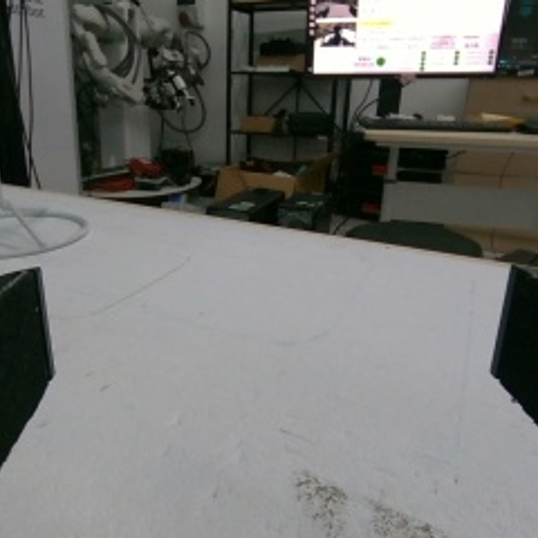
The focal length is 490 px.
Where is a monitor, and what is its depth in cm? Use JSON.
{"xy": [373, 39], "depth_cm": 157.5}
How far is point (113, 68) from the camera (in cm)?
273.0
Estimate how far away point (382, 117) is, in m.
1.577
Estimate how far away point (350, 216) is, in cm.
285.0
